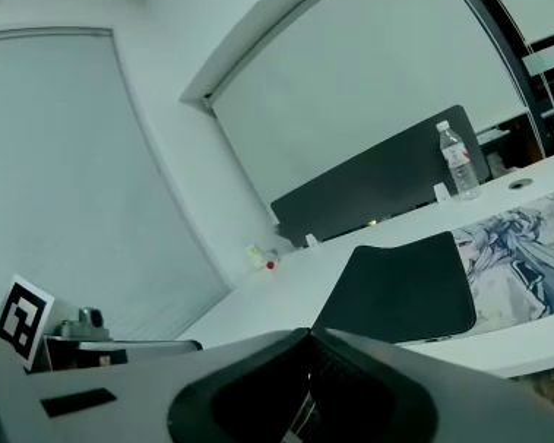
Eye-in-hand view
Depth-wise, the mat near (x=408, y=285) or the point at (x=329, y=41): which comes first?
the mat near (x=408, y=285)
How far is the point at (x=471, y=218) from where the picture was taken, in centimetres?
38.4 cm
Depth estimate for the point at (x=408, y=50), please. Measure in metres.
0.586 m
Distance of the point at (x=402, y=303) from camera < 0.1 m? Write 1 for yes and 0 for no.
0
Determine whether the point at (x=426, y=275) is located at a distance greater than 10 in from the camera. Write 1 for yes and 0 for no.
1
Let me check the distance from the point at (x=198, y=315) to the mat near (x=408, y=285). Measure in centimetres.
82.5 cm
